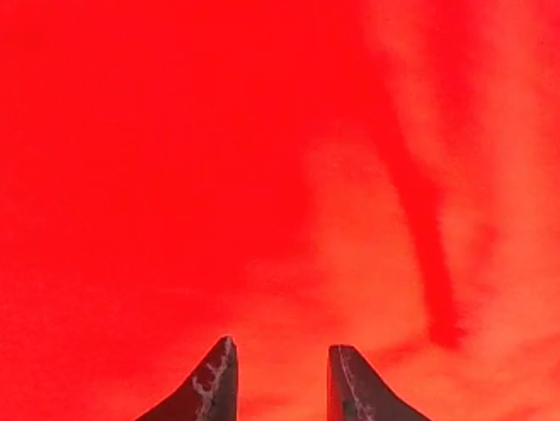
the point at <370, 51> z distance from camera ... 17.8 cm.
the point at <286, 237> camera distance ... 19.1 cm.
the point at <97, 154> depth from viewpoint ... 17.4 cm.
